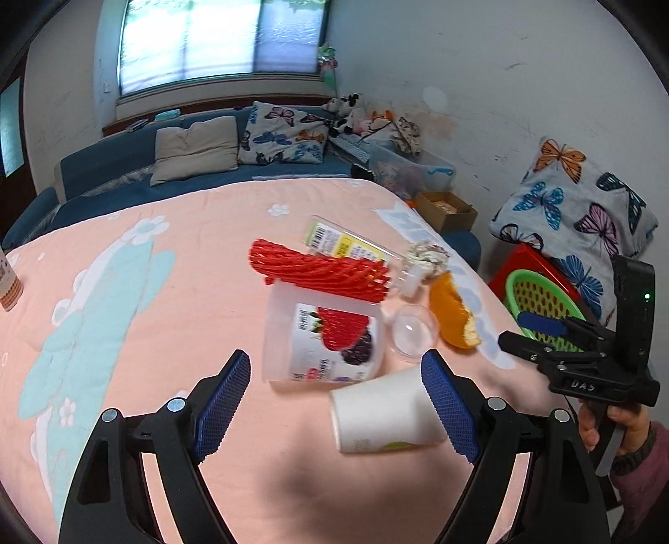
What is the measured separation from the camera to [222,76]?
1637 millimetres

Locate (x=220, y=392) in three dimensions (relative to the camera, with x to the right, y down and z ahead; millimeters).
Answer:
(-41, 39, 80)

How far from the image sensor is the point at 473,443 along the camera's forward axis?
0.199 ft

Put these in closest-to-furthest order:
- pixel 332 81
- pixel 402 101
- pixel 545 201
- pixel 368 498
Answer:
pixel 368 498
pixel 545 201
pixel 402 101
pixel 332 81

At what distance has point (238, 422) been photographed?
192mm

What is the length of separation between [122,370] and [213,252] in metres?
0.214

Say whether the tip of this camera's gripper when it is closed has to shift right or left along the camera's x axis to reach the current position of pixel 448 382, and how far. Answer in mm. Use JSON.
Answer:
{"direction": "right", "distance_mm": 44}

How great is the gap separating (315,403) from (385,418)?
7.7 centimetres

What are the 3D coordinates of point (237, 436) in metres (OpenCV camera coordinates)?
(-0.083, 0.131, 0.183)

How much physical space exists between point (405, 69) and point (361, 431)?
183.0 centimetres

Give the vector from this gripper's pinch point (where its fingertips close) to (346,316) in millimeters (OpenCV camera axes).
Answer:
(10, -10, 66)

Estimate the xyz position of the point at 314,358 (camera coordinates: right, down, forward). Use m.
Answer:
(-0.014, 0.054, 0.185)

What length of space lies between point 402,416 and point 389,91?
1870 millimetres

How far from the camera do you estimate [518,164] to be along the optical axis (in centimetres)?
81.5

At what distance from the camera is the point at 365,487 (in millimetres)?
163

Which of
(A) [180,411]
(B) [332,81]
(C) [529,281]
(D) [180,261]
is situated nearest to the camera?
(A) [180,411]

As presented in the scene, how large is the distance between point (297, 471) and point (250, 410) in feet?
0.227

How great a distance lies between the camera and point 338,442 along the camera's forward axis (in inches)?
6.29

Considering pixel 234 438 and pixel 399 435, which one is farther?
pixel 234 438

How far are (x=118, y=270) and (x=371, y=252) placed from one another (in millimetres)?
383

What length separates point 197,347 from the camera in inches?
9.42

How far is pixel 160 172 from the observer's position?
4.123 ft

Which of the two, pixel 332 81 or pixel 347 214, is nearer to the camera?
pixel 347 214

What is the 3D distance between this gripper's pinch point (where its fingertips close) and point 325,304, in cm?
7.2

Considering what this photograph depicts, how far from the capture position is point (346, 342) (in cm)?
18.9

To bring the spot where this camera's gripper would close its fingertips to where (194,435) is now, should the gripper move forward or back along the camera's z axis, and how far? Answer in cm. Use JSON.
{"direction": "back", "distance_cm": 7.0}
